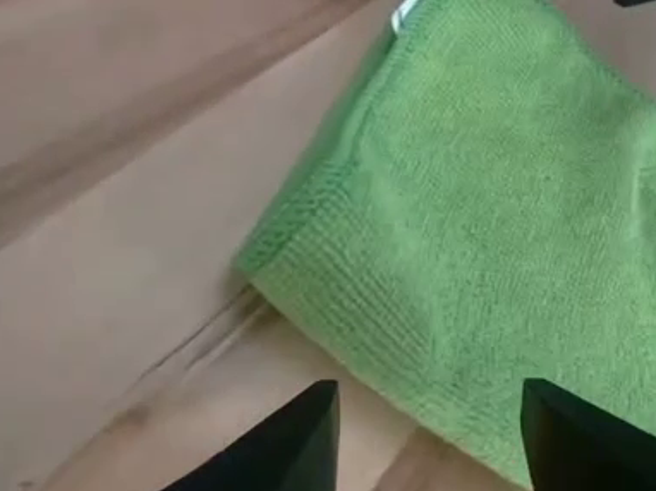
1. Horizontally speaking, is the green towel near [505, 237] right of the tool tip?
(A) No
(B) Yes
B
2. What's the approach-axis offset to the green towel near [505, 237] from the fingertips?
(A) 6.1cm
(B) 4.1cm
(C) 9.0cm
A
